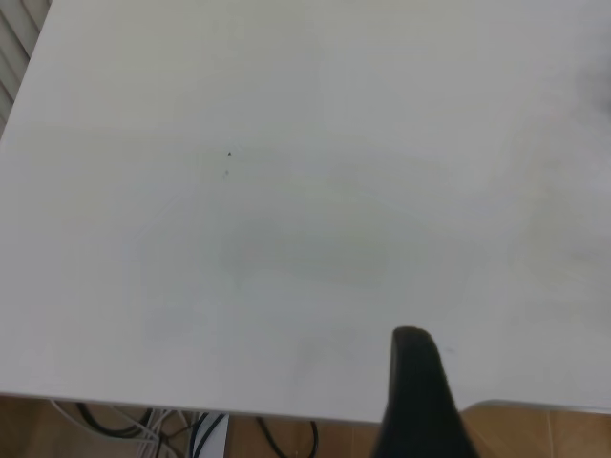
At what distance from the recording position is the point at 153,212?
1.707 ft

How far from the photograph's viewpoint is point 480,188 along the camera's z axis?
53.3cm

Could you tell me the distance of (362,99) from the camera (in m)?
0.577

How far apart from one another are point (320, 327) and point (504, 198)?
0.205m

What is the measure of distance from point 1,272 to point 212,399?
0.694 ft

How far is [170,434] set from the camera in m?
1.256

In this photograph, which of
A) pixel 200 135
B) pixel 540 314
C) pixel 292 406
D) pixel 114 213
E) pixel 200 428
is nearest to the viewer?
pixel 292 406

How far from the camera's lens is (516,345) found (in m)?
0.470

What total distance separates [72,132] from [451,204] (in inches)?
14.15

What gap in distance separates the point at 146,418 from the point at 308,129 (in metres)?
0.937

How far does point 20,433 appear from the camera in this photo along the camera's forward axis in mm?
1266

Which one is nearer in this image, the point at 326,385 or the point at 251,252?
the point at 326,385

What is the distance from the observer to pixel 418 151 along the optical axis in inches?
21.67

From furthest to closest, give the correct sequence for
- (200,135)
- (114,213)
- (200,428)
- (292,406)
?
(200,428) > (200,135) > (114,213) > (292,406)

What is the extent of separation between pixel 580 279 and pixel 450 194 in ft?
0.426

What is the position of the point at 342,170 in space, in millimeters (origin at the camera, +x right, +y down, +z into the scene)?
(28, -61, 541)

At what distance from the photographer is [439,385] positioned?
100 millimetres

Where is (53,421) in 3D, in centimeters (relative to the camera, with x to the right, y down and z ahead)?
(-55.8, 40.2, 127.9)

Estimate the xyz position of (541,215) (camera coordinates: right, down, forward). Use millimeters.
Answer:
(203, -19, 521)

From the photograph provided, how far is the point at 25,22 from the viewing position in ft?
2.216

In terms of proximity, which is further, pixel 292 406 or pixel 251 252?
pixel 251 252

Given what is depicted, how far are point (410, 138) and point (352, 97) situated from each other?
0.073 metres

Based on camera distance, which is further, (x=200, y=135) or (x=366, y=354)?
(x=200, y=135)
